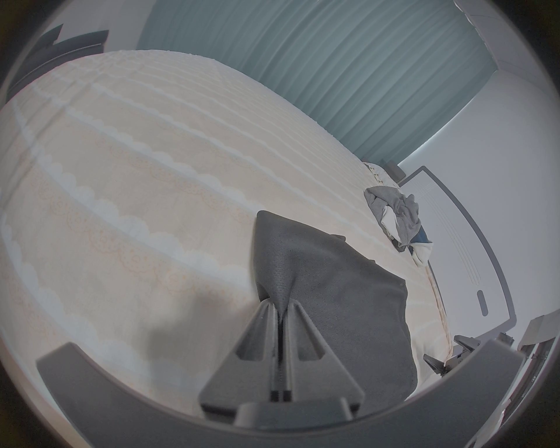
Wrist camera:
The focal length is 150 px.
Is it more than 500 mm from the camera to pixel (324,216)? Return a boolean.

false

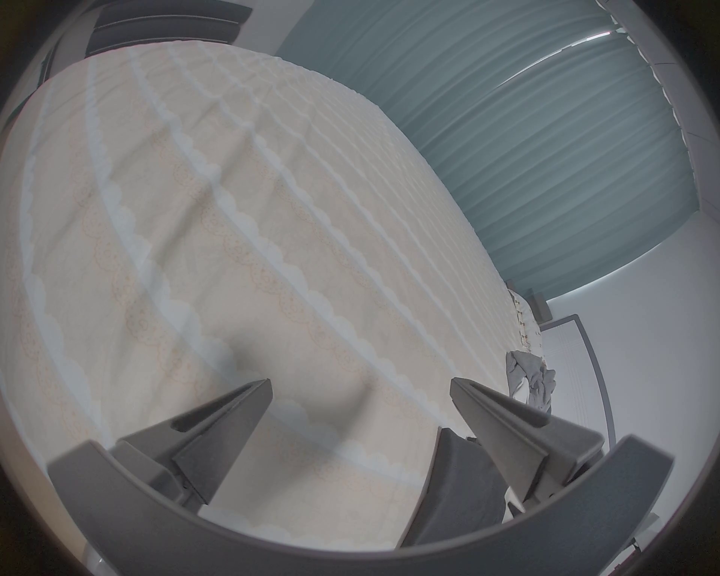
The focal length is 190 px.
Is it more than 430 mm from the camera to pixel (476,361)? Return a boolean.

false

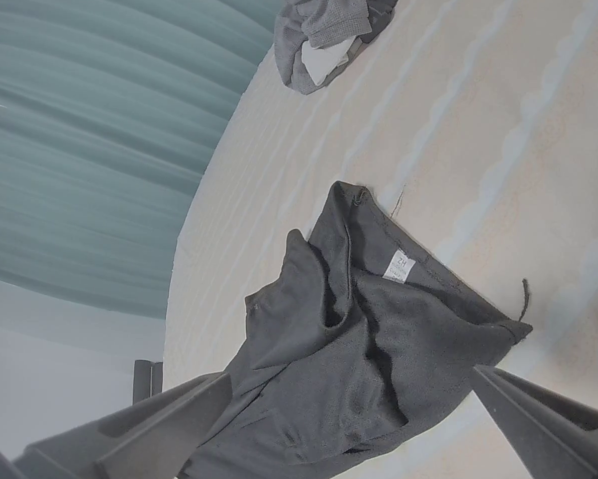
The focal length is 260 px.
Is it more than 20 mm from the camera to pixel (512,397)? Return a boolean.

true

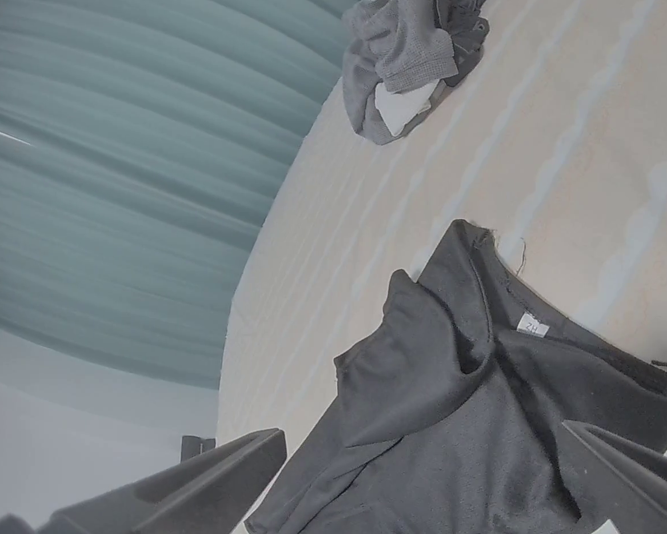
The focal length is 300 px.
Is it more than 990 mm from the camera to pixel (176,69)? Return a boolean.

true

